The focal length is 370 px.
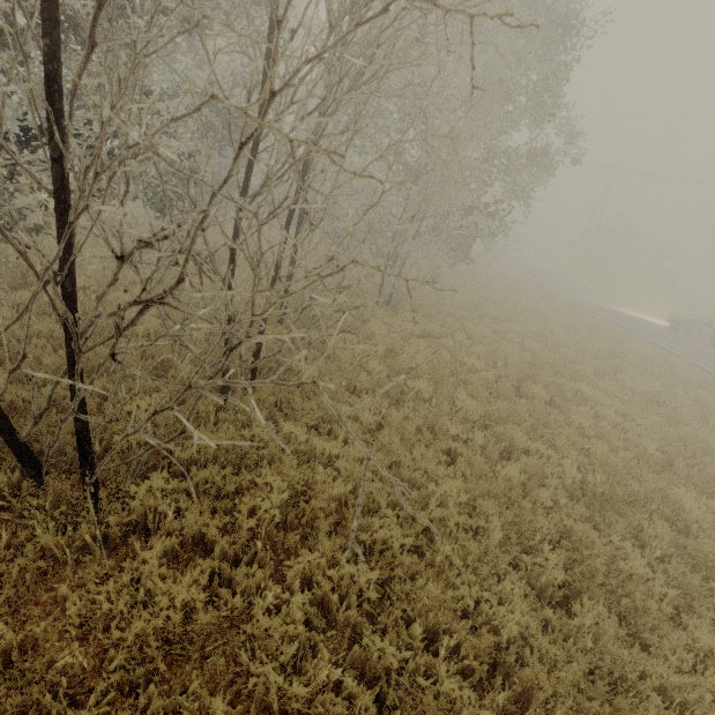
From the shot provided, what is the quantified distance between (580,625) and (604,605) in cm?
71

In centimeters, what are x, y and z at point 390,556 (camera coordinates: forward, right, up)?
(443, 41, -238)

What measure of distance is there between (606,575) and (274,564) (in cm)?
432

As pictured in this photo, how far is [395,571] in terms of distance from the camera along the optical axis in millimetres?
4317

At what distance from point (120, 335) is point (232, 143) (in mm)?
3484

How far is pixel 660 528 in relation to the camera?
20.6ft

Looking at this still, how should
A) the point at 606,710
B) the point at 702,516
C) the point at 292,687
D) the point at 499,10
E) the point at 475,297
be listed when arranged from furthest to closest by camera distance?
the point at 475,297, the point at 499,10, the point at 702,516, the point at 606,710, the point at 292,687

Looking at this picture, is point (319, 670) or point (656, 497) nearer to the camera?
point (319, 670)

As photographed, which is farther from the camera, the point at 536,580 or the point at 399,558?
the point at 536,580

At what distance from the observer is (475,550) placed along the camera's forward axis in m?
4.64

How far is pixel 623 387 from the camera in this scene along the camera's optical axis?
12065mm

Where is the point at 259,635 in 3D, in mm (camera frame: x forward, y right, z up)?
(3541, -932, -2654)

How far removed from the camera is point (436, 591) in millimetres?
3858

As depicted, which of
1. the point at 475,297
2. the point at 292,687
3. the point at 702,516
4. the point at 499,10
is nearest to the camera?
the point at 292,687

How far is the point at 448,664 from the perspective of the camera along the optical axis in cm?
351

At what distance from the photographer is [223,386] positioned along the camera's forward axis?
256 inches

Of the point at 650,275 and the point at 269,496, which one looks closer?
the point at 269,496

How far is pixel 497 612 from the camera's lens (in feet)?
13.8

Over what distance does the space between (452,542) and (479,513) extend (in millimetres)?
919

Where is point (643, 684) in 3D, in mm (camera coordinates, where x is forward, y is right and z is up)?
(3786, 2939, -3350)

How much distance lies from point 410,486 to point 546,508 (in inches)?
96.4
